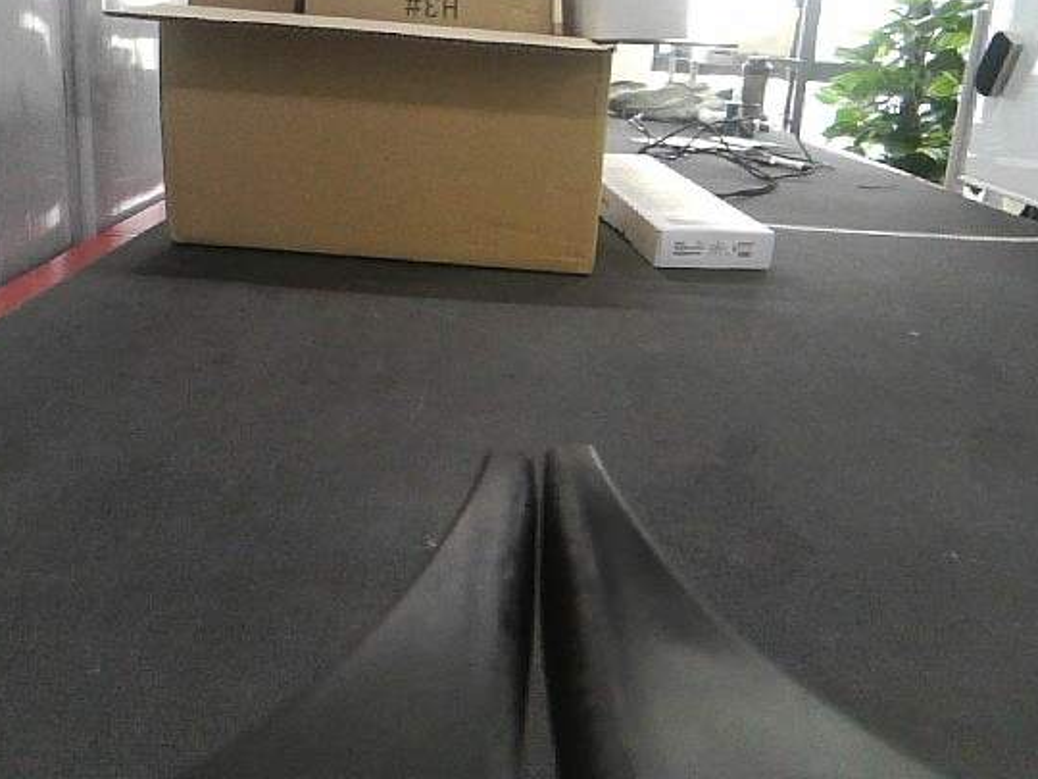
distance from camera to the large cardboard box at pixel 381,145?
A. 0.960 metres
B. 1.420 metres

A

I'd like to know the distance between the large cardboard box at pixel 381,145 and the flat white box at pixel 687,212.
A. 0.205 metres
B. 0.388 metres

B

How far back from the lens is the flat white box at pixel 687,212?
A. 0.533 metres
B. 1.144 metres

B

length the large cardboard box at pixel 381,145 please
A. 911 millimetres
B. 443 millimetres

B

